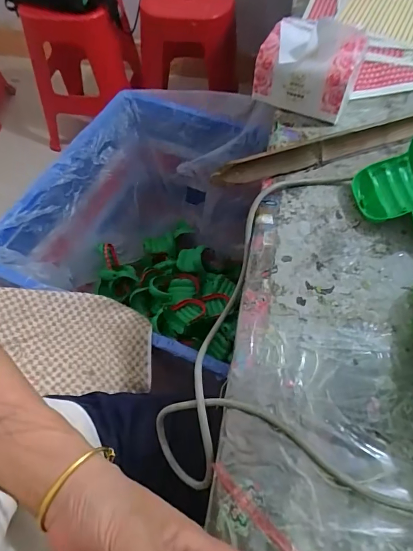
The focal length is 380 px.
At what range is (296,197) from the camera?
0.46 m

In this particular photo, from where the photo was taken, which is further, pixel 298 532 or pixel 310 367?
pixel 310 367

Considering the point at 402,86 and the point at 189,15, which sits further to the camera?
the point at 189,15

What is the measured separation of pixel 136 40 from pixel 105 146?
0.51 metres

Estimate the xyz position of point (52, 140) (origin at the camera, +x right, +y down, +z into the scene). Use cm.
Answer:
(-57.7, -50.3, 140.5)

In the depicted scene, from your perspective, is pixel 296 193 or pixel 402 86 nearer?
pixel 296 193

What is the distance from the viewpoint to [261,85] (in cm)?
50.0

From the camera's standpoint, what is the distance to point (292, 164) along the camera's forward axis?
467 millimetres

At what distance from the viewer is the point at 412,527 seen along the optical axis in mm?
296

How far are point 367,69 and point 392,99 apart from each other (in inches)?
2.38

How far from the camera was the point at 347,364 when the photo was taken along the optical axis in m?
0.36

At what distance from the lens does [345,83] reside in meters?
0.46

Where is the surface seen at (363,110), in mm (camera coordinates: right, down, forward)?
(215, -226, 514)

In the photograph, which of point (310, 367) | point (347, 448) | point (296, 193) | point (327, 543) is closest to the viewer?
point (327, 543)

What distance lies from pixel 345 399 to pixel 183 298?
0.68 meters

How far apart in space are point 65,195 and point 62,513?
73.6 centimetres

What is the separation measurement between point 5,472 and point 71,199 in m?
0.71

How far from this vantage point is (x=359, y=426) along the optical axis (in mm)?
331

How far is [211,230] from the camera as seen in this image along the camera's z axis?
39.55 inches

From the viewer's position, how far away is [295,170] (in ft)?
1.56

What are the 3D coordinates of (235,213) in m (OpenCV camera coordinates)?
(0.073, -0.156, 0.944)

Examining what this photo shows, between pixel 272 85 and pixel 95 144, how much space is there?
0.50 meters

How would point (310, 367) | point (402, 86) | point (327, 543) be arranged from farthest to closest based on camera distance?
point (402, 86), point (310, 367), point (327, 543)
